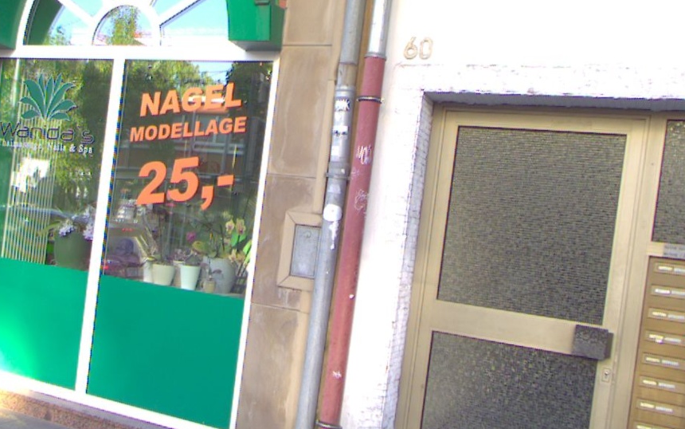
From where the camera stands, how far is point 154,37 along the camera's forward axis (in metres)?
4.95

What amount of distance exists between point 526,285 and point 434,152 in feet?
2.84

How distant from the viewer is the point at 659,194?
420 cm

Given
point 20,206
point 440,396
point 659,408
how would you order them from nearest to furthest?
point 659,408
point 440,396
point 20,206

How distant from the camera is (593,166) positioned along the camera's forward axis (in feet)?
14.2

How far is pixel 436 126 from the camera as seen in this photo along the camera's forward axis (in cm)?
461

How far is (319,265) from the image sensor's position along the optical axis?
4382 mm

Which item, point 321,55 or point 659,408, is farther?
point 321,55

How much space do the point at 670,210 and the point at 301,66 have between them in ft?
6.63

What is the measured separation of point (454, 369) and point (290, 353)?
911 millimetres

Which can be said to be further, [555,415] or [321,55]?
[321,55]

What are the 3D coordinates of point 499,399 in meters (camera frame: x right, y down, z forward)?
(0.82, 0.95, 4.34)

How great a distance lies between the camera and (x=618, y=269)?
4225mm

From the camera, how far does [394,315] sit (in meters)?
4.35

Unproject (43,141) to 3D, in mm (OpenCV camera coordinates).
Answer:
(-2280, -541, 5756)

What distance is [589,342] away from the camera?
4.18m

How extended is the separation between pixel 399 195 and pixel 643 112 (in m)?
1.27

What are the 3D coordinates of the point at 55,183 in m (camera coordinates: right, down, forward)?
(-2.30, -0.25, 6.04)

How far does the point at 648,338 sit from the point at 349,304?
1487 millimetres

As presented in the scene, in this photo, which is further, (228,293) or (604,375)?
(228,293)

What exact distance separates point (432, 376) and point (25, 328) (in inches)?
108

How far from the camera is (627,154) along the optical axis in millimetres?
4277

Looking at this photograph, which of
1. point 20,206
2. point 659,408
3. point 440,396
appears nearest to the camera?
point 659,408
